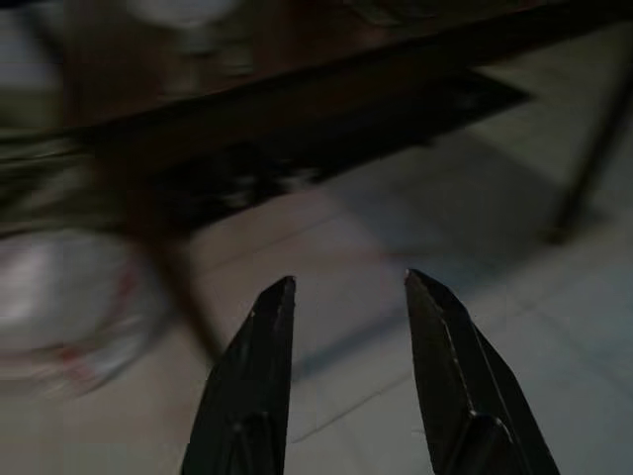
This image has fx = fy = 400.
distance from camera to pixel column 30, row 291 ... 818 mm
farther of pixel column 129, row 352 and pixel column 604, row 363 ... Pixel column 129, row 352
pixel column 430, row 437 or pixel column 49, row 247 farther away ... Pixel column 49, row 247
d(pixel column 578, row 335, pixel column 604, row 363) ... 69 mm
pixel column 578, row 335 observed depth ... 876 mm
